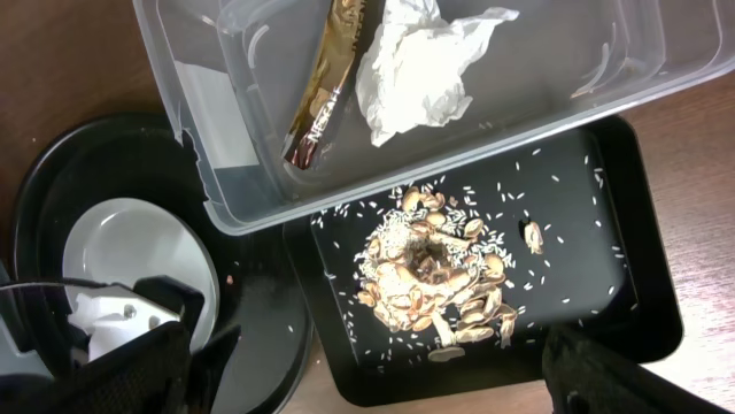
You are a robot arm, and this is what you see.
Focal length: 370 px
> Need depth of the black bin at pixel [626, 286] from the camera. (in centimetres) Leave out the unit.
29.9
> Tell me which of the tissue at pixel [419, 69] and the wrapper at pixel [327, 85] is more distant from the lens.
wrapper
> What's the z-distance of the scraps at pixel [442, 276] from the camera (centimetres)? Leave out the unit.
32.5
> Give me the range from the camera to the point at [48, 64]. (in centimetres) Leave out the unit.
39.4
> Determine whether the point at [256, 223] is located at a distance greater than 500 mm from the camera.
no
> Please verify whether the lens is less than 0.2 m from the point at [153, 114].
no
